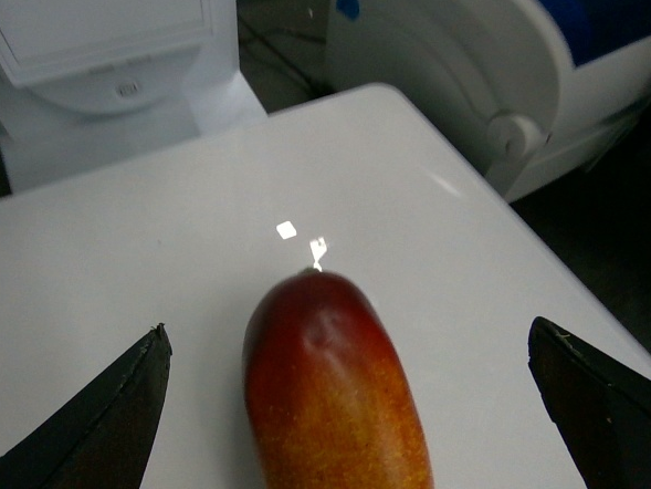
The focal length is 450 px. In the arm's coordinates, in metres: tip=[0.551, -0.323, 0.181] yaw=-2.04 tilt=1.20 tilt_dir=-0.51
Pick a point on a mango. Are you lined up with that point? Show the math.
Mango: at (331, 402)
Going straight down, the gripper lands at: (325, 406)
Gap right in the image ≈ 0.001 m
Gap up in the image ≈ 0.002 m
Image right, in the arm's axes = (cos(yaw), sin(yaw)) = (cos(-2.04), sin(-2.04)) = (-0.452, -0.892)
Image up, in the arm's axes = (-sin(yaw), cos(yaw)) = (0.892, -0.452)
Move = gap right * image right + gap up * image up = 0.001 * (-0.452, -0.892) + 0.002 * (0.892, -0.452) = (0.001, -0.002) m
New position = tip + move = (0.551, -0.323) + (0.001, -0.002) = (0.552, -0.325) m
Length of the move = sqrt(0.001^2 + (-0.002)^2) = 0.002 m
Lined up (within 0.02 m)? 0.002 < 0.02, so yes
